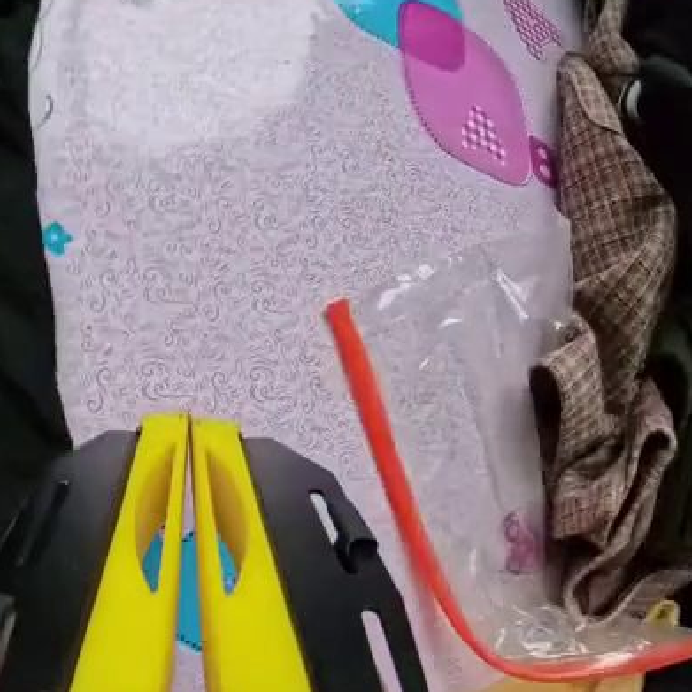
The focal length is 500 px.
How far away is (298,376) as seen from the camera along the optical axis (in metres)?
0.262

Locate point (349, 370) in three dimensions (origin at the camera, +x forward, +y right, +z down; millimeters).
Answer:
(282, 2, 13)

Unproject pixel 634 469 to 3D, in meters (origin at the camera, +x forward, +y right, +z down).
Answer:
(0.304, 0.195, 0.072)

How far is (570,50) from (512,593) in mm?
572

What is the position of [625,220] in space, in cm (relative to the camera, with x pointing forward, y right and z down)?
(37.5, 22.7, -10.2)

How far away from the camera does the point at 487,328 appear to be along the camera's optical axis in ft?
1.157

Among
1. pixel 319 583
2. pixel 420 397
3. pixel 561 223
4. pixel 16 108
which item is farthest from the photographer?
pixel 561 223

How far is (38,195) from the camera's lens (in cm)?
19.0

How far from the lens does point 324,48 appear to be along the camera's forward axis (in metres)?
0.296

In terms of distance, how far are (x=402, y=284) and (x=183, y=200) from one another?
0.142 meters

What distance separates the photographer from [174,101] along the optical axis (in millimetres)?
233

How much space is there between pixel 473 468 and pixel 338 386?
5.05 inches

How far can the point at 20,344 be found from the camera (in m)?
0.179

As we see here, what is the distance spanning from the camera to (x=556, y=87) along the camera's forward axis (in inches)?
18.87

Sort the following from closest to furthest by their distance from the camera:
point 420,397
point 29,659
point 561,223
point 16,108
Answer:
point 29,659 → point 16,108 → point 420,397 → point 561,223

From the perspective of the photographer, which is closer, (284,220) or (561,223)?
(284,220)

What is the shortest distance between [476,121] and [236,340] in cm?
27.5

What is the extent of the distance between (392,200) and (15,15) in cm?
23.8

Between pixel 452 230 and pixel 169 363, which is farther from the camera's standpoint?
pixel 452 230

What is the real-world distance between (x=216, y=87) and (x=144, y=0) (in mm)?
67

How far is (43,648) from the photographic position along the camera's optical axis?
0.050m

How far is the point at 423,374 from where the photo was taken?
12.47 inches

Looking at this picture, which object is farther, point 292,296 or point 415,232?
point 415,232
